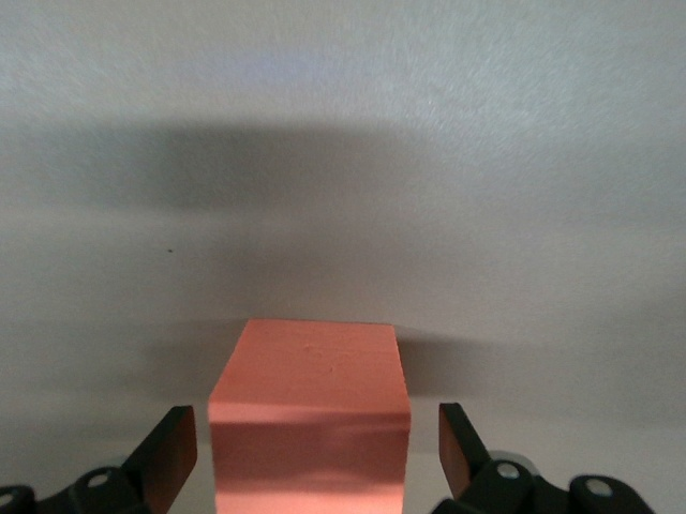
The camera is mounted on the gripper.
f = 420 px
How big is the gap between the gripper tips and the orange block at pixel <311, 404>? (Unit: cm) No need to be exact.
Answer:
4 centimetres
